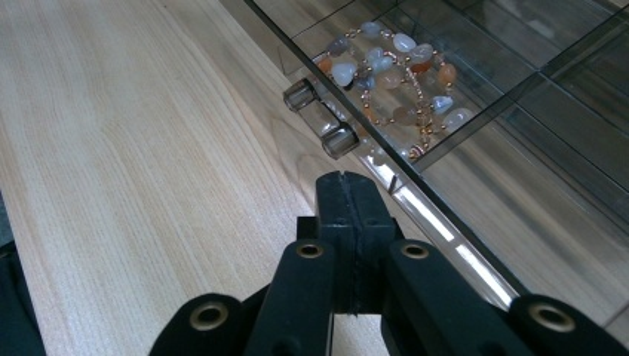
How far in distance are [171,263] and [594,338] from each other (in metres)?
0.135

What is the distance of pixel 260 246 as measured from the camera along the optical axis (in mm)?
139

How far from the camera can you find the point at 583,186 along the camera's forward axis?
5.84 inches

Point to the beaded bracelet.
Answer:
(393, 73)

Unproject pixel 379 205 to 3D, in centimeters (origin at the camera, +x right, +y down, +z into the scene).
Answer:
(1.7, 0.7, 8.3)

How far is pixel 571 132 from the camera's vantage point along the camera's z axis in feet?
0.534

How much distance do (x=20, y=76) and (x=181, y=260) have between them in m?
0.153

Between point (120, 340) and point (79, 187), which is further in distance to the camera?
point (79, 187)

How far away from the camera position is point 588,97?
173 mm

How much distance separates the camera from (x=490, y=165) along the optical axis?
0.512 feet

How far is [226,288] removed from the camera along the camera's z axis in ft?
0.431

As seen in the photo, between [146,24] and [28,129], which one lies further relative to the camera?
[146,24]

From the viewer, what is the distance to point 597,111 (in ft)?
0.553

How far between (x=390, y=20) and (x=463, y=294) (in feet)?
0.619

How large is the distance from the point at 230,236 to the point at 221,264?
0.012 metres

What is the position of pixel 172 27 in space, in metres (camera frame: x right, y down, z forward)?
(-0.088, -0.094, 0.201)

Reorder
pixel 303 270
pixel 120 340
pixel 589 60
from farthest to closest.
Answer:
1. pixel 589 60
2. pixel 120 340
3. pixel 303 270

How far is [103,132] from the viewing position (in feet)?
0.545
